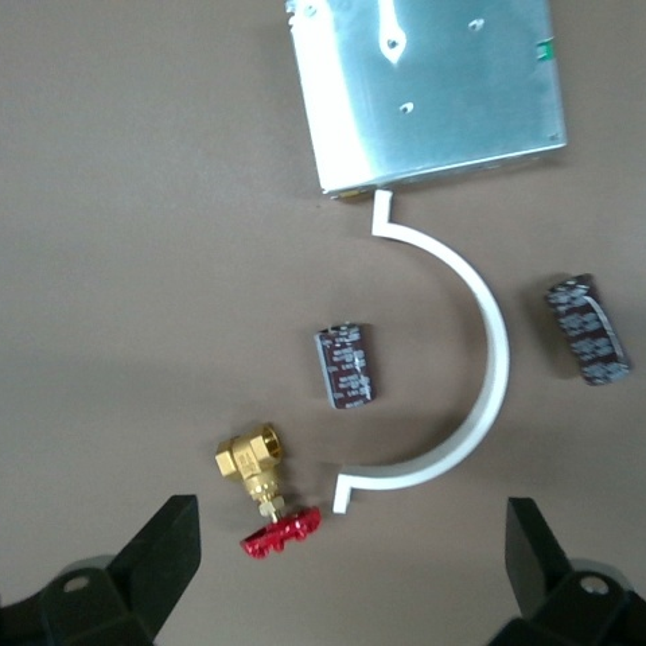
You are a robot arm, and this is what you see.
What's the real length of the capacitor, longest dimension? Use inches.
1.9
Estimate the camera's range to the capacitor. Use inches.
12.1
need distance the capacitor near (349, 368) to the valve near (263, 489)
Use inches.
3.7
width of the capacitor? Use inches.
1.1
